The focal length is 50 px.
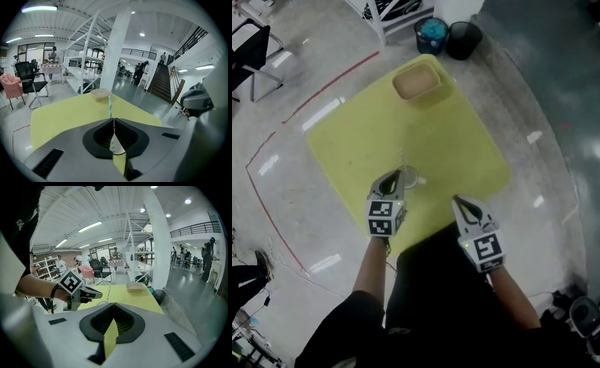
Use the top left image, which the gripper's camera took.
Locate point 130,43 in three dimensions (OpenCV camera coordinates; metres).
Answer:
(2.026, -5.775, 4.997)

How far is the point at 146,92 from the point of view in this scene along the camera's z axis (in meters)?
2.397

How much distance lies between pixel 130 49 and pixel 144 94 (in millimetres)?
5891

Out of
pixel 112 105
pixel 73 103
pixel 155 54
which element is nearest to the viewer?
pixel 73 103

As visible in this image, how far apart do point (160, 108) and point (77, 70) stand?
9.629 ft

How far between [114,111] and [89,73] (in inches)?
49.41

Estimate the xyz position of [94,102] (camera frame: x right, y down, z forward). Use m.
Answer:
(-0.131, 0.079, 0.362)

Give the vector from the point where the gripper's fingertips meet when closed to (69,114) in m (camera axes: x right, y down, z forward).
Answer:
(-0.241, 0.067, 0.117)

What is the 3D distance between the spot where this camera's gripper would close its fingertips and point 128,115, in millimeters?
261

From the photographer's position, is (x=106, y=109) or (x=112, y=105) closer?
(x=106, y=109)

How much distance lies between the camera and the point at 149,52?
4.366 metres

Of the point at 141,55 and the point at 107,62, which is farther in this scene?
the point at 141,55

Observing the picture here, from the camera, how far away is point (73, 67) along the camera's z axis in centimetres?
178.0

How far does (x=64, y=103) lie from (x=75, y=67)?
237.8 cm

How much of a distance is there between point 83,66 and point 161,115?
2089 mm

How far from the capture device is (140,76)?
2.946 meters

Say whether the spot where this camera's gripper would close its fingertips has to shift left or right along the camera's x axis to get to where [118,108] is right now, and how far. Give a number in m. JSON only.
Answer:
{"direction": "right", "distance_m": 0.029}

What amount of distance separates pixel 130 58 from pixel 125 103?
664.0cm

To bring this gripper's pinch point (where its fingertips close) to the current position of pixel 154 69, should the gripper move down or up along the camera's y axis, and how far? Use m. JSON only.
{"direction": "up", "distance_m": 1.057}

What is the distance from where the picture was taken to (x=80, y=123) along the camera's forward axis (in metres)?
0.209

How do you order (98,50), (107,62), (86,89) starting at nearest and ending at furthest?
(107,62) < (86,89) < (98,50)

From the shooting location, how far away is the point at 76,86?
1516mm

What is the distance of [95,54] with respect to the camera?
18.786ft

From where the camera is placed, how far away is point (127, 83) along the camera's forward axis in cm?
295.2

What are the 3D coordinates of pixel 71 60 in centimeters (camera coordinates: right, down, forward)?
(-367.6, -278.0, 363.1)

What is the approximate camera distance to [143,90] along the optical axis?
8.483 feet

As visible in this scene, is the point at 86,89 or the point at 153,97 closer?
the point at 86,89
